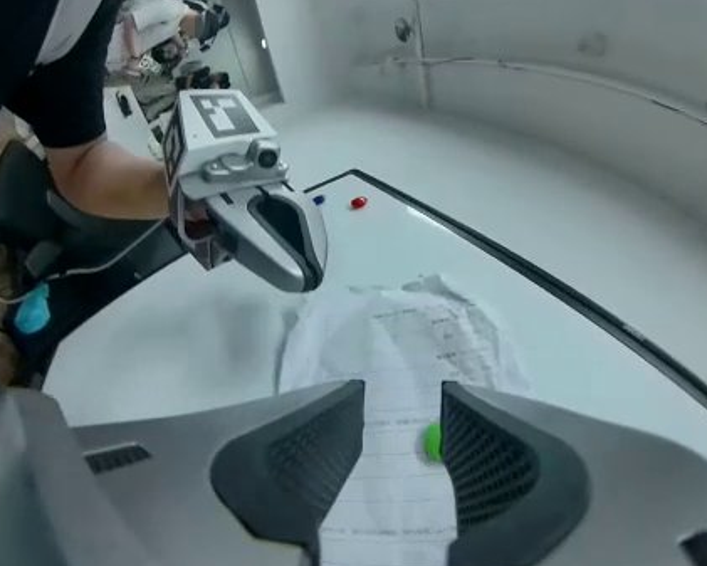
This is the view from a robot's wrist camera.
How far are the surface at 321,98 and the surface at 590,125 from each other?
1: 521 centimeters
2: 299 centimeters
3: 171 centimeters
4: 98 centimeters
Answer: 2
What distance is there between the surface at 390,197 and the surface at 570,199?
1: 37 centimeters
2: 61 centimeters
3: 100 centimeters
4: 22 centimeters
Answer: 3
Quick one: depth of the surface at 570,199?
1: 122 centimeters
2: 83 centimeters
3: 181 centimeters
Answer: 2
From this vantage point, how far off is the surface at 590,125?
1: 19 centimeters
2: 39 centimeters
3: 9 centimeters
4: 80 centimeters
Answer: 4
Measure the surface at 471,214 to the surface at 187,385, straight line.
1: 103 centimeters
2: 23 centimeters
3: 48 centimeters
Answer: 1
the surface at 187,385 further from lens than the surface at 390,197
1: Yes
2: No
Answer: 2
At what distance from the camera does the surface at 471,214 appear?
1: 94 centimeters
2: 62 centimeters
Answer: 1
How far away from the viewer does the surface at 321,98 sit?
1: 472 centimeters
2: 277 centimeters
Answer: 2
